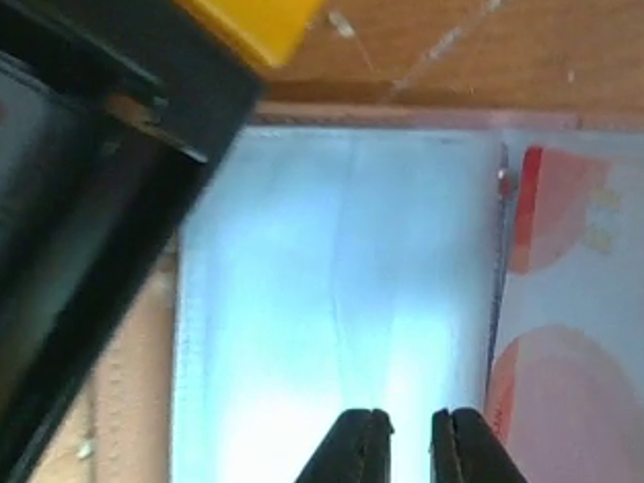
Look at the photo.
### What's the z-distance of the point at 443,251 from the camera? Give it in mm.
168 mm

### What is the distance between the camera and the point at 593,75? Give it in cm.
17.3 cm

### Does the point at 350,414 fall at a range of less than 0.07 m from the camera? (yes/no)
No

